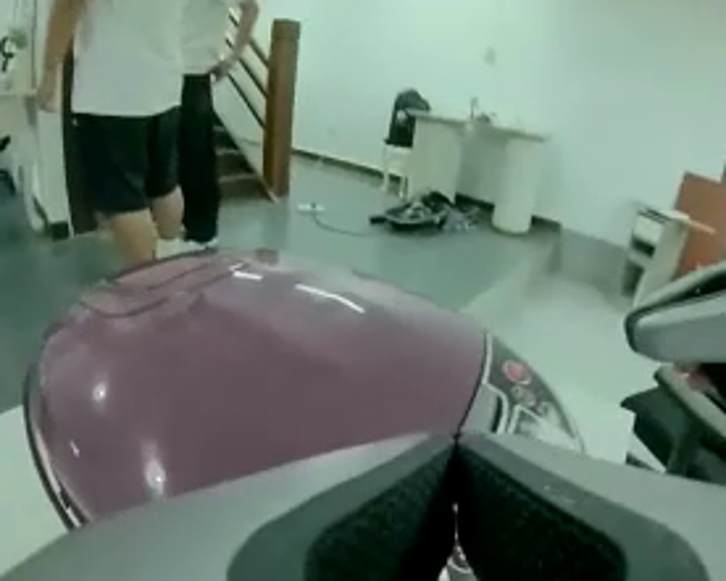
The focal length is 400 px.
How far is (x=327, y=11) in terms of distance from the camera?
358.8cm

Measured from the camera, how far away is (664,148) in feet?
7.03

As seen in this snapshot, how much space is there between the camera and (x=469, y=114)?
2990 mm

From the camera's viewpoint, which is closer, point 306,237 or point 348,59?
point 306,237

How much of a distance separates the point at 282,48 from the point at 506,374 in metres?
2.90

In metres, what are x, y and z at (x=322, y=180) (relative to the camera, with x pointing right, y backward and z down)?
(-0.387, -3.535, -0.994)

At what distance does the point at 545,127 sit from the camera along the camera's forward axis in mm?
2648

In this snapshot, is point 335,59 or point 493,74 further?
point 335,59

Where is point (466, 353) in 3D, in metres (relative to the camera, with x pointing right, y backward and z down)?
(0.066, -0.248, 0.042)

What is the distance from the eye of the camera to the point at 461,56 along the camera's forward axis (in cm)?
287.8

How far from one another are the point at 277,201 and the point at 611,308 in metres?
2.49

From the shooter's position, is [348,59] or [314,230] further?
[348,59]

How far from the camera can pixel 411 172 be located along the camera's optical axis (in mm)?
3024

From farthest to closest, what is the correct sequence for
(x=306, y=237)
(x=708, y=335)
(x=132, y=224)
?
1. (x=306, y=237)
2. (x=132, y=224)
3. (x=708, y=335)

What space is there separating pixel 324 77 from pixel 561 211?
280.1 cm

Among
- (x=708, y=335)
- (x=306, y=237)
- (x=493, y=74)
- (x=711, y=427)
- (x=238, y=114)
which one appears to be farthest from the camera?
(x=238, y=114)

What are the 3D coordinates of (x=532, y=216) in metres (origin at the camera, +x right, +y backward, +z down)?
(1.369, -2.964, -0.592)

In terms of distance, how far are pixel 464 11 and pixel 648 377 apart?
3067mm

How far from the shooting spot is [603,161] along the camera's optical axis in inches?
96.64

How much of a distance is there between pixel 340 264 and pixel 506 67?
2.12m

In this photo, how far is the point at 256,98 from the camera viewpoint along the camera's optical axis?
2.98 meters

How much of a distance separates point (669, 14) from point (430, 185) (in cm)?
220.3

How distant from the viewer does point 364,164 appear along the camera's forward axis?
153.49 inches
